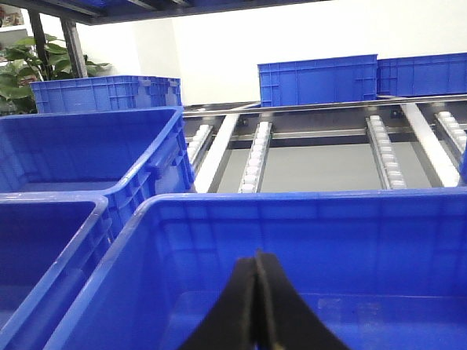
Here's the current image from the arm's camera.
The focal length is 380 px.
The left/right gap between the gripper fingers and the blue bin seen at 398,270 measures 0.181 m to the right.
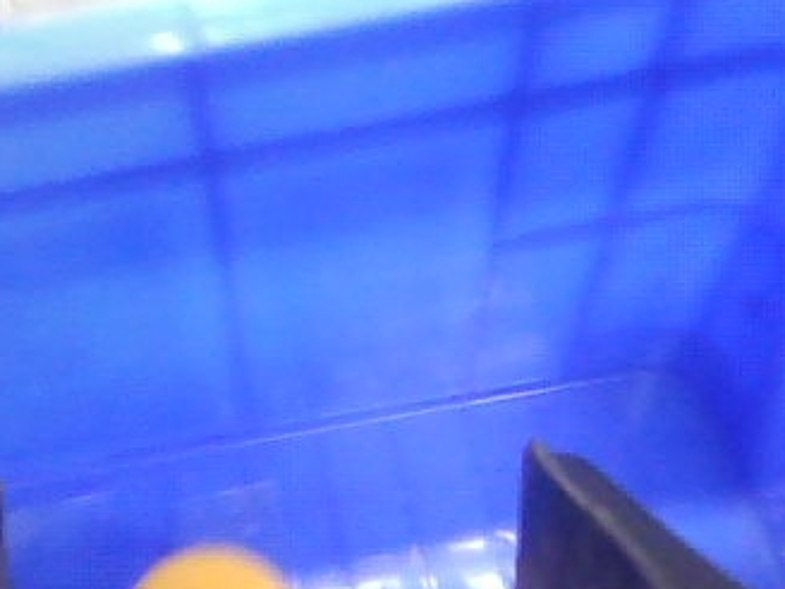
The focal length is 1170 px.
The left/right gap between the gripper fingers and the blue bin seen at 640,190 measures 0.093 m to the right.
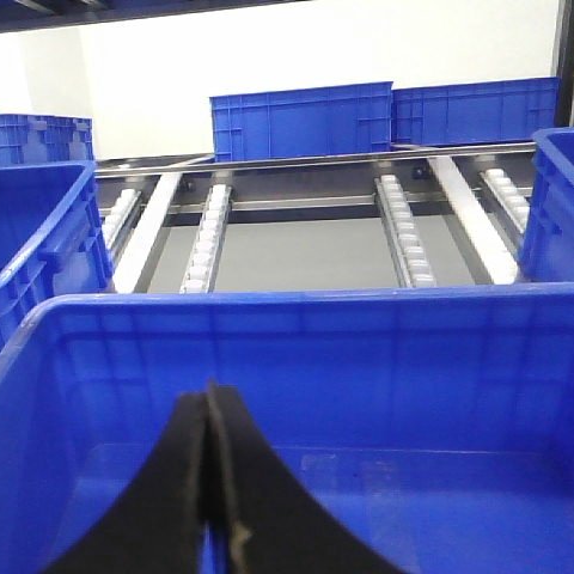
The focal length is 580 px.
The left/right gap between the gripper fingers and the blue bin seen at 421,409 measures 0.179 m to the right.
